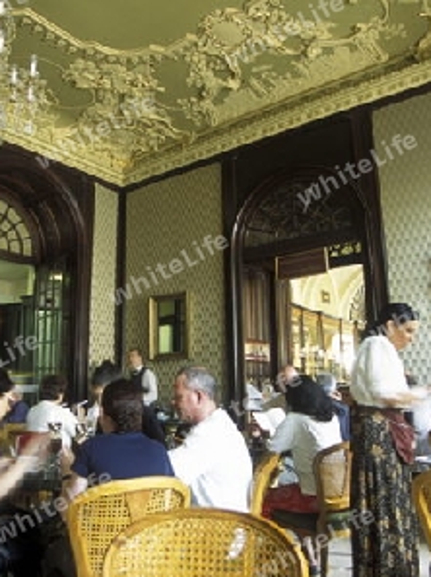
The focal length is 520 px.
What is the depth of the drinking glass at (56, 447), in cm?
320.9
